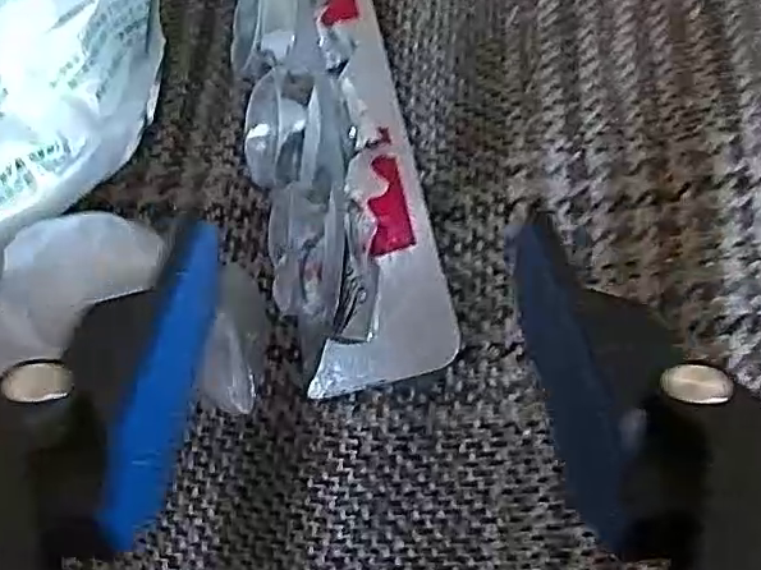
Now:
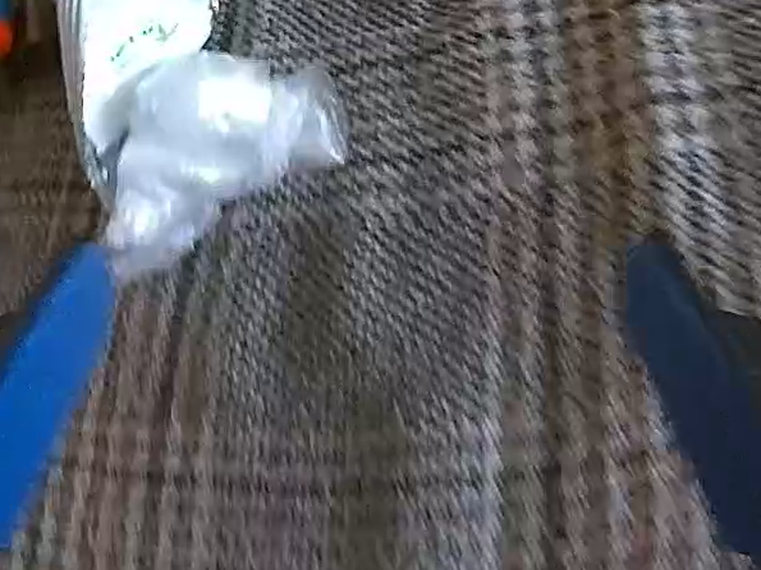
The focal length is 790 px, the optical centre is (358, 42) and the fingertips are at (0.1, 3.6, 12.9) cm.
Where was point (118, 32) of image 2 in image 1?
[0, 154]
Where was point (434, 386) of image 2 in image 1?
out of view
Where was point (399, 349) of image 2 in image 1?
out of view
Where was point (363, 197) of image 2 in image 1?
[337, 405]
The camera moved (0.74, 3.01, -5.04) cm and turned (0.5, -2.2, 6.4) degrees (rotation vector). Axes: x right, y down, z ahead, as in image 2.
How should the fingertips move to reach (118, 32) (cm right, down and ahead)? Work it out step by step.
Same point in image 1: (0, 154)
Lens distortion: noticeable, but triangulation still works here
Without the rotation = (0, 154) rotated by (-0.5, 2.2, -6.4) degrees = (50, 196)
Disparity in y = 196 - 32 = 164 px
Pixels from centre = 196 - 42 = 154 px
Depth = (focal length * move down - pixels from centre * move ahead) / disparity = (790 * 3.01 - 154 * (-5.04)) / 164 = (2377.9 - (-776.16)) / 164 = 3154.06 / 164 = 19.2 cm
Right of the camera: about -6.1 cm
Down from the camera: about -0.3 cm
Offset = (right, down, depth) - fingertips = (-6.1, -0.3, 19.2) - (0.1, 3.6, 12.9) = (-6.2, -3.9, 6.3) cm
Between the fingers? no
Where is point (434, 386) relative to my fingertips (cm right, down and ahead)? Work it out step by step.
Same point in image 1: out of view, so can't triangulate
Depth by eye: about 15.1 cm
Right of the camera: about 1.6 cm
Down from the camera: about 7.1 cm
Offset = (right, down, depth) - fingertips = (1.6, 7.1, 15.1) - (0.1, 3.6, 12.9) = (1.5, 3.5, 2.2) cm
Between the fingers? no
